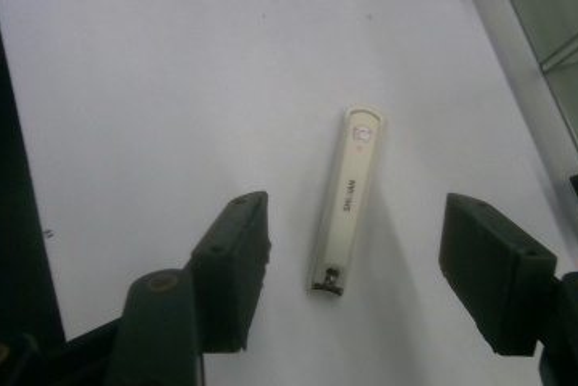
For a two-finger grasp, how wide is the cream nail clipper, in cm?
1.3 cm
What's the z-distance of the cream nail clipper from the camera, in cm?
13.1 cm
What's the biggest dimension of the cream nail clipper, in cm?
6.9 cm
